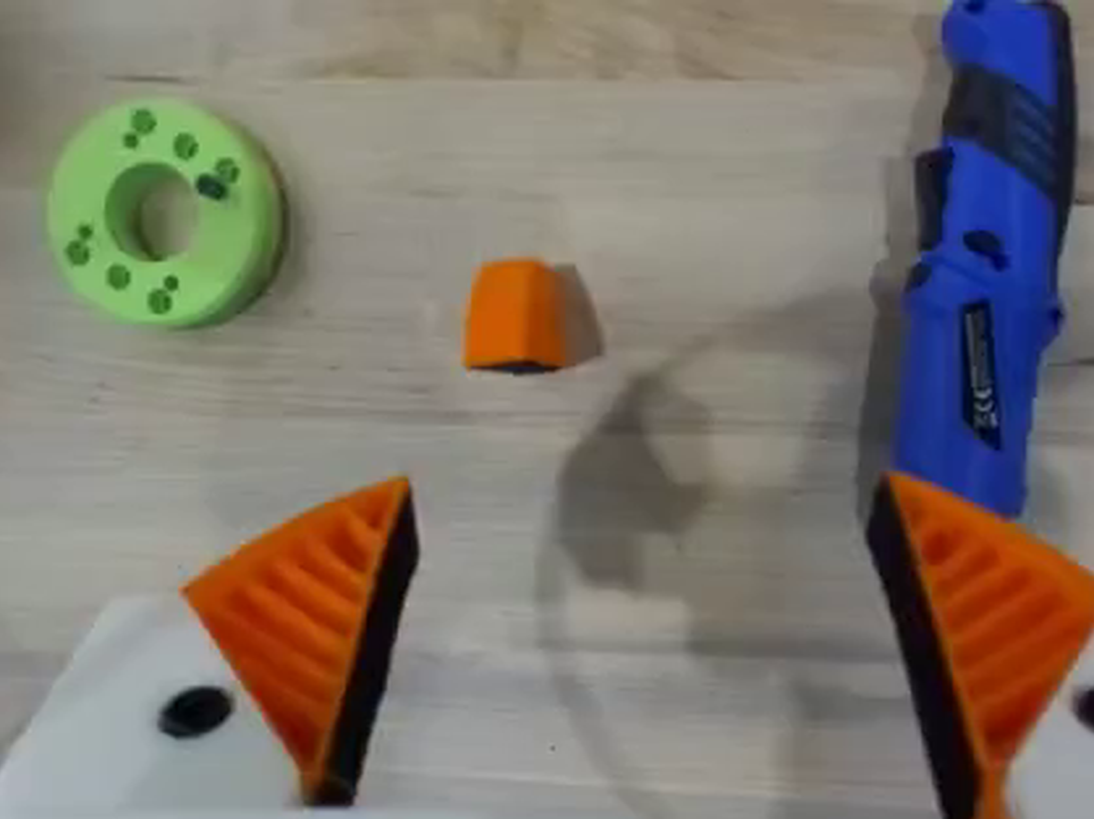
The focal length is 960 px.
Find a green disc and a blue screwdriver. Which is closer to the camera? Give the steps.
Green disc: at (166, 213), depth ≈ 38.4 cm
Blue screwdriver: at (998, 236), depth ≈ 32.6 cm
Comparison: 32.6 < 38.4
Closer: blue screwdriver
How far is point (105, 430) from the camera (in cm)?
39.7
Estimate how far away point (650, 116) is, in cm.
37.0
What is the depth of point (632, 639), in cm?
38.4
